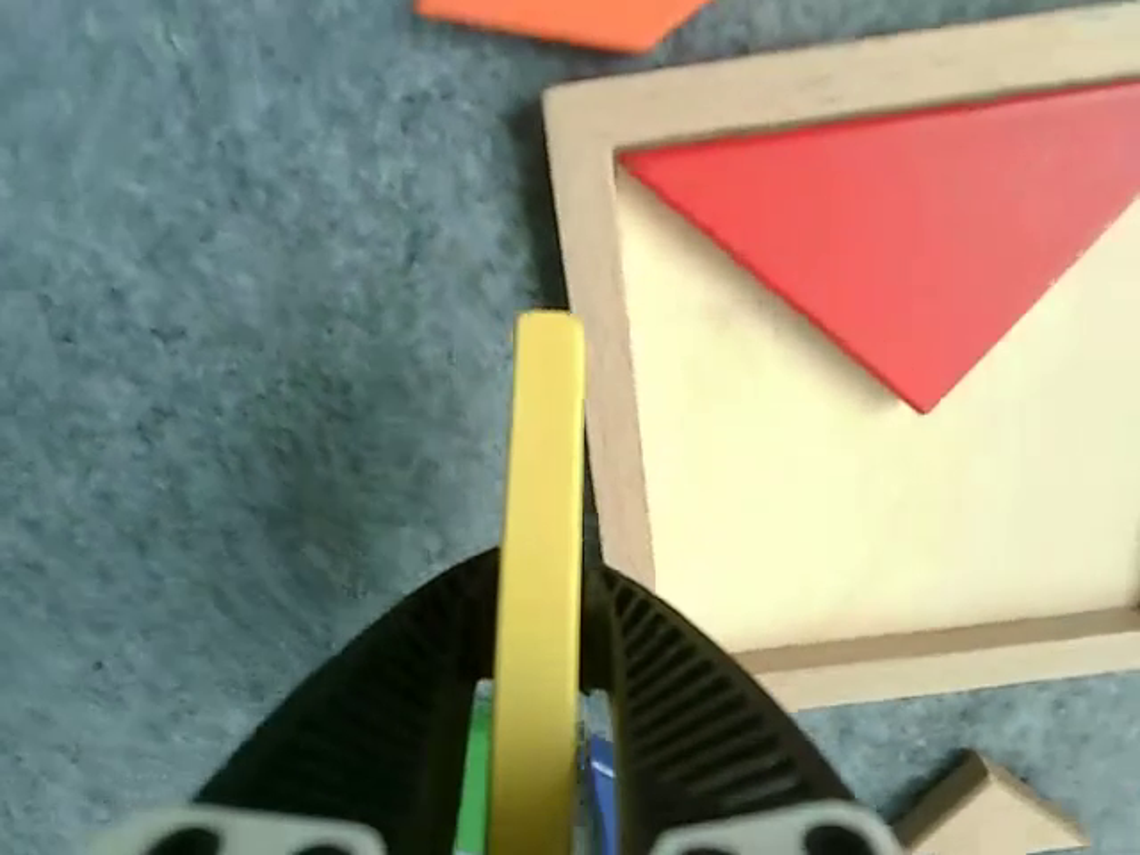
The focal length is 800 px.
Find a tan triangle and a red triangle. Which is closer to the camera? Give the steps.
Tan triangle: at (980, 811), depth ~ 17.5 cm
Red triangle: at (912, 230), depth ~ 12.8 cm
Compare the depths: 12.8 < 17.5
Closer to the camera: red triangle
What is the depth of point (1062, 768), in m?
0.182
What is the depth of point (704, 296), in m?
0.137
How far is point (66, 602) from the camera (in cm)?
16.1
